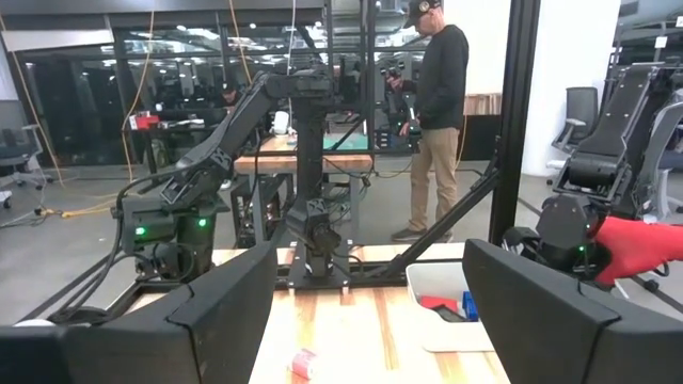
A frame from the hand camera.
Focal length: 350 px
From where the camera is, is the surface at (625, 313) the more distant one compared to the person at (437, 107)?
no
farther from camera: the surface at (18, 232) than the surface at (552, 283)?
yes
Which has the larger distance to the camera, the surface at (183, 122) or the surface at (244, 269)? Reply in plain English.
Checking the surface at (183, 122) against the surface at (244, 269), the farther from the camera turns out to be the surface at (183, 122).
Check: the surface at (210, 30) nearer than 3m to camera?
no
How far is the surface at (641, 22) from me, looking through this camera, in m? Reply in plain English.
From the look of it, the surface at (641, 22) is 3.69m from the camera.
